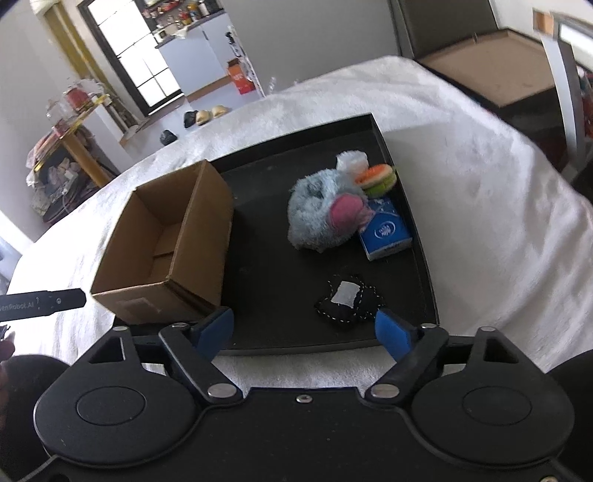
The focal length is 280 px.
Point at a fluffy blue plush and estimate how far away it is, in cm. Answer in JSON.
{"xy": [322, 211], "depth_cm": 26.5}
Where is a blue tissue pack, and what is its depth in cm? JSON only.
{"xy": [386, 234], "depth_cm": 27.5}
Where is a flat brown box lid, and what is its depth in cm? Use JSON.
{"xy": [493, 74], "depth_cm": 43.2}
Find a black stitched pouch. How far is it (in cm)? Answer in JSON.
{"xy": [348, 300], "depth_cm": 25.2}
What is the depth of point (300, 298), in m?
0.289
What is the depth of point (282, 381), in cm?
24.6
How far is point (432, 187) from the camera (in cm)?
31.2
